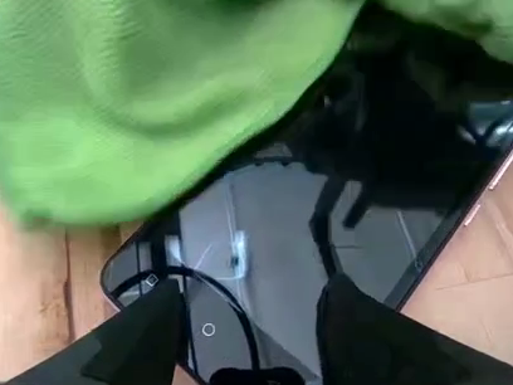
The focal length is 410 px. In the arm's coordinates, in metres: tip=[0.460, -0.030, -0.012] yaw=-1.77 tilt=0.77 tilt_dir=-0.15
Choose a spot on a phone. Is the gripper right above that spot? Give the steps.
Phone: at (316, 290)
Where the gripper would land: (254, 301)
Error right in the image ≈ 0.016 m
Error up in the image ≈ 0.002 m
Image right, in the arm's axes = (cos(yaw), sin(yaw)) = (cos(-1.77), sin(-1.77)) = (-0.198, -0.980)
Image up, in the arm's axes = (-sin(yaw), cos(yaw)) = (0.980, -0.198)
Move = error right × image right + error up × image up = 0.016 × (-0.198, -0.980) + 0.002 × (0.980, -0.198) = (-0.001, -0.016) m
Target = tip + move = (0.460, -0.030) + (-0.001, -0.016) = (0.459, -0.046) m
Distance to move = √((-0.001)² + (-0.016)²) = 0.016 m
Lined up (within 0.02 m)? 0.016 < 0.02, so yes
